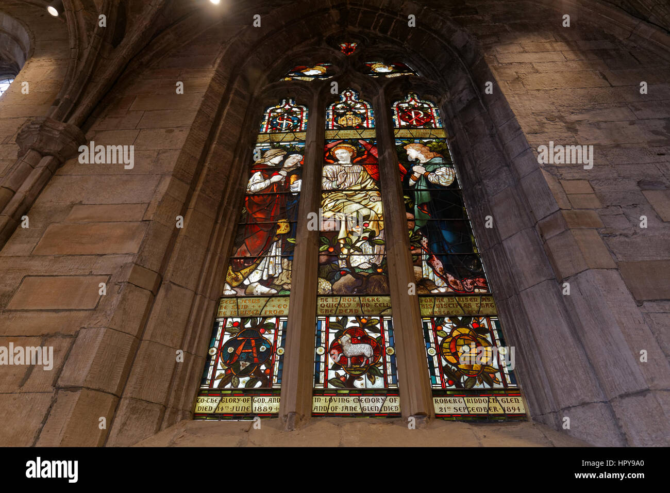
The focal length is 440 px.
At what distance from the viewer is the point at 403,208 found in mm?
4305

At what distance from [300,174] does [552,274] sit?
2.72 metres

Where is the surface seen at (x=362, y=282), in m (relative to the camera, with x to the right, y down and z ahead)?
(0.24, 0.31, 3.87)

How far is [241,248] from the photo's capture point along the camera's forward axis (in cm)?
425

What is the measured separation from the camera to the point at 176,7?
5906mm

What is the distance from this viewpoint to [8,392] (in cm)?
267

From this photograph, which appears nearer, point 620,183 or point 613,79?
point 620,183

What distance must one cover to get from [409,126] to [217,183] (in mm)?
2505

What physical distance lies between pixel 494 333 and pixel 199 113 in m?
3.60

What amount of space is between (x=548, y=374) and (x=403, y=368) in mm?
1001

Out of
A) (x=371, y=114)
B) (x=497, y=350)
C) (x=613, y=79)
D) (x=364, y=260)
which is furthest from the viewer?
(x=371, y=114)

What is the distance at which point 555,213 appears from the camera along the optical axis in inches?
136

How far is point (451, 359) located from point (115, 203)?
3.02 m

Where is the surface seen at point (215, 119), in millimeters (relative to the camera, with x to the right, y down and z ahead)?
(-1317, -1403, 4887)

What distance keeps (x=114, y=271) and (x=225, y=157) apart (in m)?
1.87

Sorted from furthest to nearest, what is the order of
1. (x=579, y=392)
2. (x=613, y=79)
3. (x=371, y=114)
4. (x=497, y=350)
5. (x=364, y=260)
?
(x=371, y=114) > (x=613, y=79) > (x=364, y=260) > (x=497, y=350) > (x=579, y=392)

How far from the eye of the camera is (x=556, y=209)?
11.3 feet

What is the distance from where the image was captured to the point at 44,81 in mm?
4992

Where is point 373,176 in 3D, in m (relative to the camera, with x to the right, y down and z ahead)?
(0.43, -0.77, 4.84)

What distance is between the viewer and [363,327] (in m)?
3.54

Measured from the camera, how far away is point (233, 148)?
4.84 metres

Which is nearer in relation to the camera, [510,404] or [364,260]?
[510,404]

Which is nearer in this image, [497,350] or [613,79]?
[497,350]
